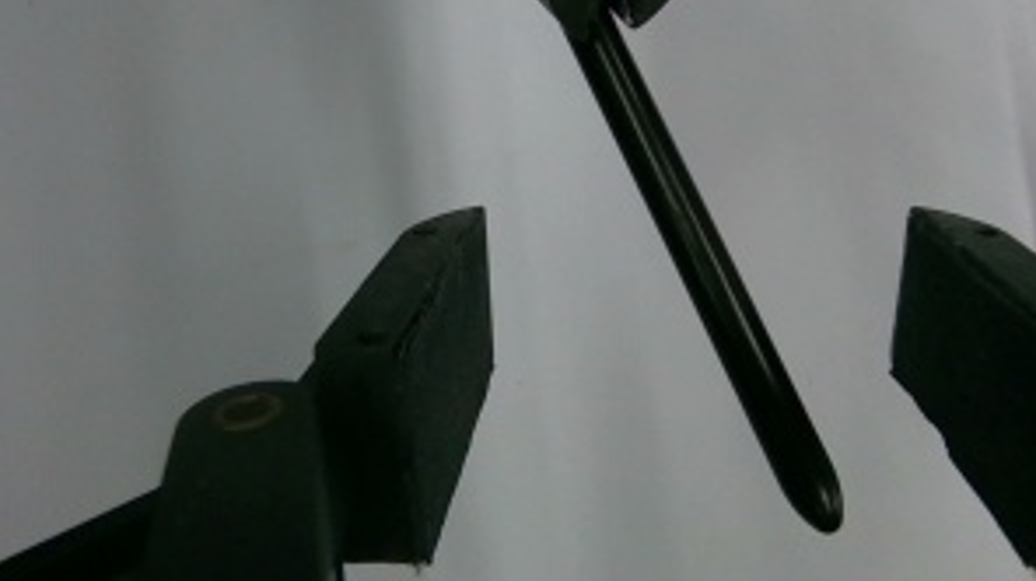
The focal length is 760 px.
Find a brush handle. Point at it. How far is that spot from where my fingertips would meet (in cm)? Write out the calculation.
Where the fingertips would meet: pixel (688, 260), depth ≈ 11.2 cm
Brush handle: pixel (785, 435), depth ≈ 9.8 cm
Ahead = object depth - fingertip depth = 9.8 - 11.2 = -1.4 cm
Right of the fingertips ≈ 1.1 cm
Down from the fingertips ≈ 2.2 cm
Distance = sqrt(ahead^2 + right^2 + down^2) = sqrt((-1.4)^2 + 1.1^2 + 2.2^2) = 2.8 cm
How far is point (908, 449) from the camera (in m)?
0.233
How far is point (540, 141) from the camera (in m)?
0.198
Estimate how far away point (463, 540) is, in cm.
17.8
